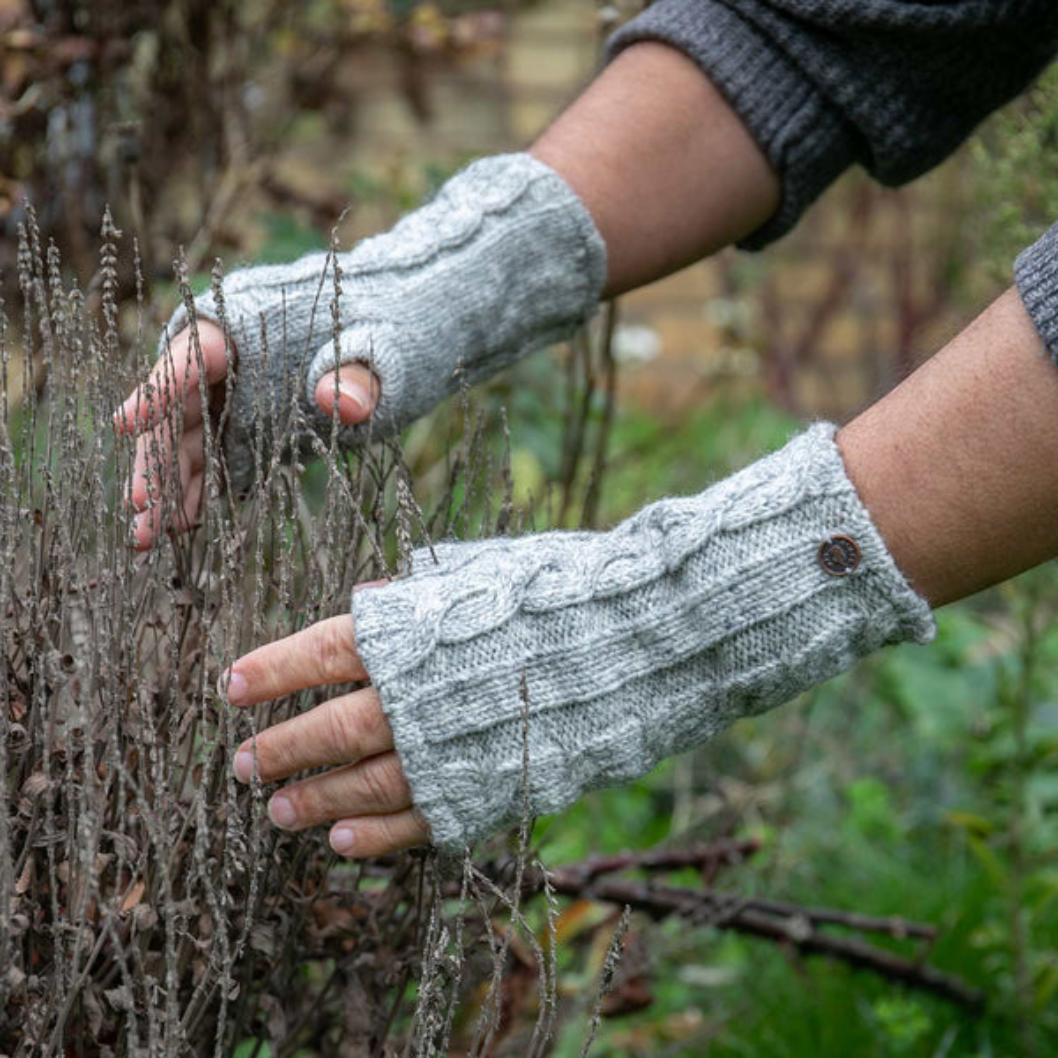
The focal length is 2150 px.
[request] What's the difference between how far the surface at [519, 221] is and how far the surface at [912, 603] is from the camera? (Unit: centimetres) Digits only.
[reply] 14.5
[request] Which object has the greater depth, the surface at [404, 381] or the brown branch at [746, 912]?
[reply] brown branch at [746, 912]
[request] Work out how far the surface at [870, 439] is from the camera's viewpoint. (Unit: centimetres) Digits only.
[reply] 66.9
[request] Using depth, how far is the brown branch at [746, 912] from the surface at [870, 439]? (Unit: centimetres) Digits only.
[reply] 32.3
[request] Estimate how far the surface at [404, 381] lies from the surface at [519, 221] in the physical scene. (Unit: centimetres) Digits only.
[reply] 8.7
